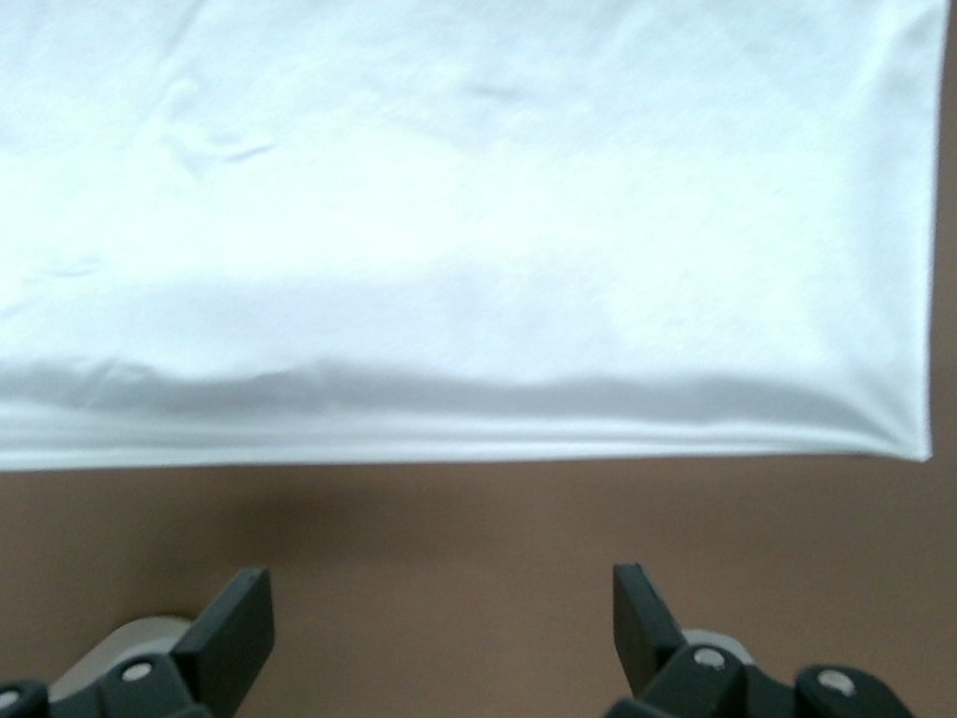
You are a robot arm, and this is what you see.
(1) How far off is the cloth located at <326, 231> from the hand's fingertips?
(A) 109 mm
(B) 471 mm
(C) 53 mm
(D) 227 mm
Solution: (D)
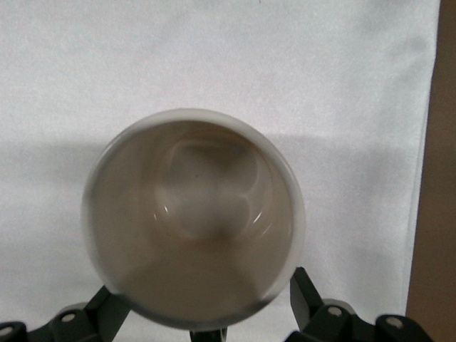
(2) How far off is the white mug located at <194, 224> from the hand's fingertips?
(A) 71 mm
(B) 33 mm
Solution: (B)
